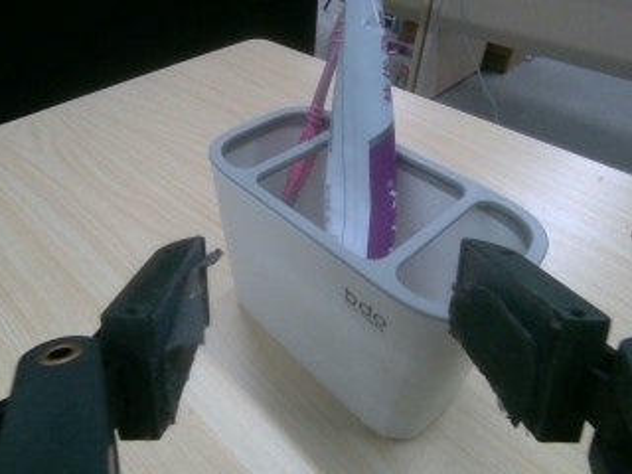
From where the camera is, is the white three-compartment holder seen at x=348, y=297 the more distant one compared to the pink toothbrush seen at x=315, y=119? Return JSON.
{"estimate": false}

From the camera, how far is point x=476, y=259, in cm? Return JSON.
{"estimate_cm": 9.2}

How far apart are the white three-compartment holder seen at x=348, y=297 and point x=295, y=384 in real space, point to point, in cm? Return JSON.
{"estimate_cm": 9.8}

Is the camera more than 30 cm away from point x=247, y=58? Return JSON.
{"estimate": true}

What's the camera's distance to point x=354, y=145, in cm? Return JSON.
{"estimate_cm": 20.1}

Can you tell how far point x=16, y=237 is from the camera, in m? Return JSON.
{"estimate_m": 0.312}

